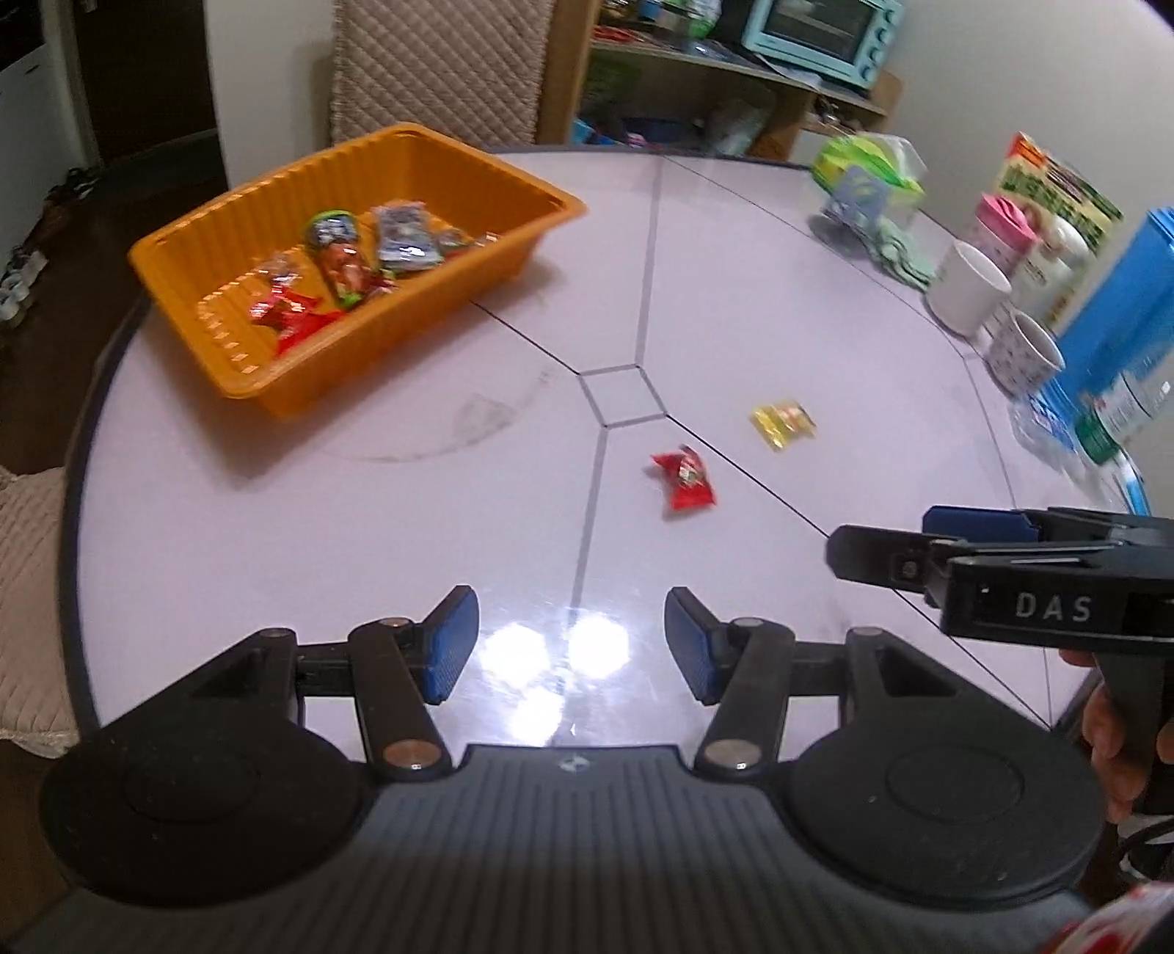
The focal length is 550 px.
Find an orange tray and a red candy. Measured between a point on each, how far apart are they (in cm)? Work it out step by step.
Orange tray: at (197, 266), depth ≈ 32.2 cm
Red candy: at (682, 468), depth ≈ 30.6 cm
Difference in the image plane ≈ 37.7 cm
Depth difference = 32.2 - 30.6 = 1.6 cm
Distance = √(difference in the image plane² + depth difference²) = √(37.7² + 1.6²) = 37.7 cm
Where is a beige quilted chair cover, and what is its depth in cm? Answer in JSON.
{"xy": [458, 67], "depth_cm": 87.0}
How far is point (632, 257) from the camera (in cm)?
44.9
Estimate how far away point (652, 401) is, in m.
0.357
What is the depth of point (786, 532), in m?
0.316
